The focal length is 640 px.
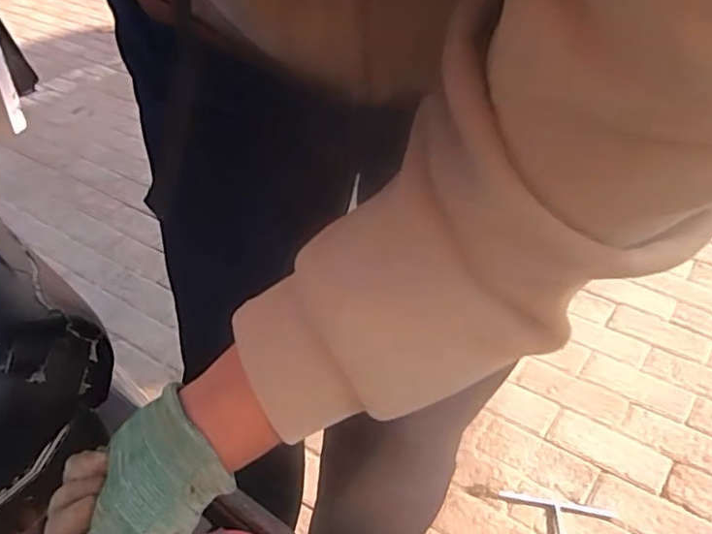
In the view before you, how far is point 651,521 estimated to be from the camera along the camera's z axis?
1142mm

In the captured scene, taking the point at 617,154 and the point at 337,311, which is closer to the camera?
the point at 617,154

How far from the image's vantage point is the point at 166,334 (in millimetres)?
1379

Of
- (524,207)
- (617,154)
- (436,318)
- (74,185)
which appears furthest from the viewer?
(74,185)

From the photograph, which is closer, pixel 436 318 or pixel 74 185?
pixel 436 318

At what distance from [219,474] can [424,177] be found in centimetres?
17.3

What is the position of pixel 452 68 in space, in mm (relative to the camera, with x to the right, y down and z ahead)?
(32, -71, 269)

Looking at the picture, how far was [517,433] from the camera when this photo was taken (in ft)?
4.141

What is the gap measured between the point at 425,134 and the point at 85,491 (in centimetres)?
24.9

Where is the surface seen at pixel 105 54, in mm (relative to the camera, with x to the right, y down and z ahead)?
(-941, -782, 2381)

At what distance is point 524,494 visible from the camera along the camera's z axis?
1.161 meters

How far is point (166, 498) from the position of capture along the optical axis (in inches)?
11.67

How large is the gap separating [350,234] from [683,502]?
43.58 inches

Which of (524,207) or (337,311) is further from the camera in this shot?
(337,311)

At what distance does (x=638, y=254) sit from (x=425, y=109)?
0.115 meters

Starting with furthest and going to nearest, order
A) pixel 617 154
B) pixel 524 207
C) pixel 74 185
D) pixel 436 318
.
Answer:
pixel 74 185
pixel 436 318
pixel 524 207
pixel 617 154

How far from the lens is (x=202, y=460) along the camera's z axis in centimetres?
30.3

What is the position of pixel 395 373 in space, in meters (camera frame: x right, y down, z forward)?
(0.016, 0.052, 0.312)

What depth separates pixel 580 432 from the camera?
129.9 cm

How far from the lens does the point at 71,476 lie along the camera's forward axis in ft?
1.087

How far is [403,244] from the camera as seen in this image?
0.307 m

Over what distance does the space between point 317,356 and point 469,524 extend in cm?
89.2

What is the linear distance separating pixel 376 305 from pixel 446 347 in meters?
0.037
